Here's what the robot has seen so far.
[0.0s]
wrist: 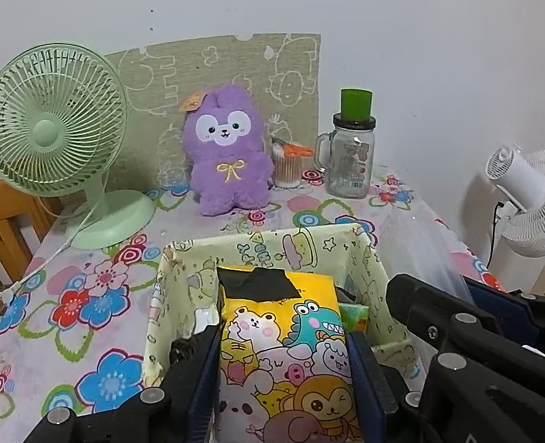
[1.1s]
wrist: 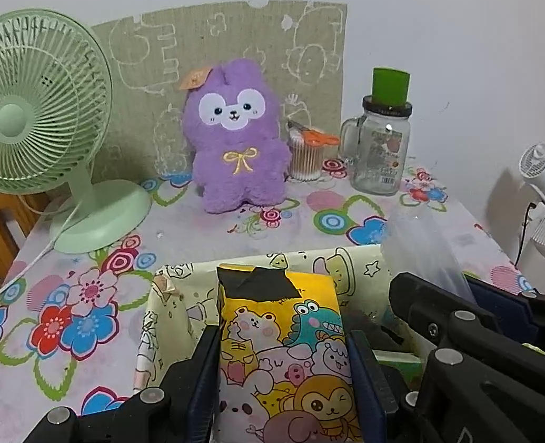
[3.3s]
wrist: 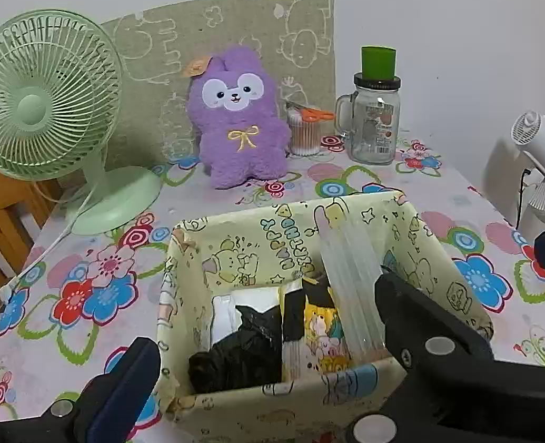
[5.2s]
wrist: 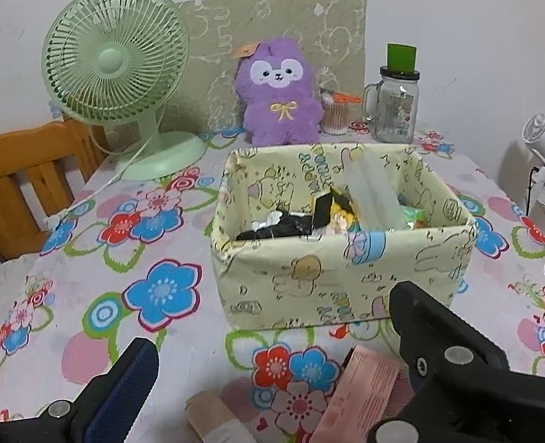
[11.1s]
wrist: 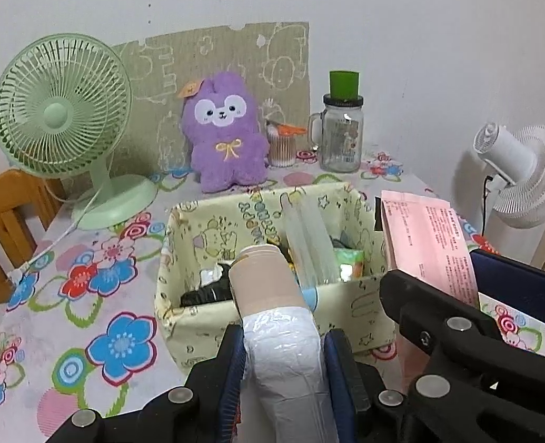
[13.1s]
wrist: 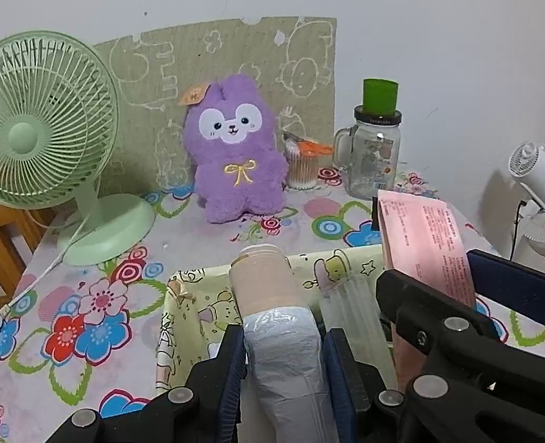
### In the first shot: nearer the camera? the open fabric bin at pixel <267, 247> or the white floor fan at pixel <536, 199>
open fabric bin

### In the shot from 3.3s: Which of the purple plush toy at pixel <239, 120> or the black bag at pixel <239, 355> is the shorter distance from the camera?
black bag

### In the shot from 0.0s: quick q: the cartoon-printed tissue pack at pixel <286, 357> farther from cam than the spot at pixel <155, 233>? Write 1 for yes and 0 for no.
0

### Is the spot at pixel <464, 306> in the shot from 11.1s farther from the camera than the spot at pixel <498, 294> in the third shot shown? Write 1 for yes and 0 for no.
0

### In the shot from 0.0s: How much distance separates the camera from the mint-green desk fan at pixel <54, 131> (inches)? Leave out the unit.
12.6

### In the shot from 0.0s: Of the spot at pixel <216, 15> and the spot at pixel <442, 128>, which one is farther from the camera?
spot at pixel <442, 128>

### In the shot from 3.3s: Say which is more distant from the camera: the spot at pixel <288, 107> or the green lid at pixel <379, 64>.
spot at pixel <288, 107>

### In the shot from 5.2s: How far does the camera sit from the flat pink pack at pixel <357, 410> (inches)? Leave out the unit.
7.4

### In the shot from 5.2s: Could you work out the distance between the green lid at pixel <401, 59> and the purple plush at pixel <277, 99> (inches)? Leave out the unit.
8.8

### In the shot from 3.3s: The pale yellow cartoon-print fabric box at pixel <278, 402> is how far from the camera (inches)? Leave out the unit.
5.3

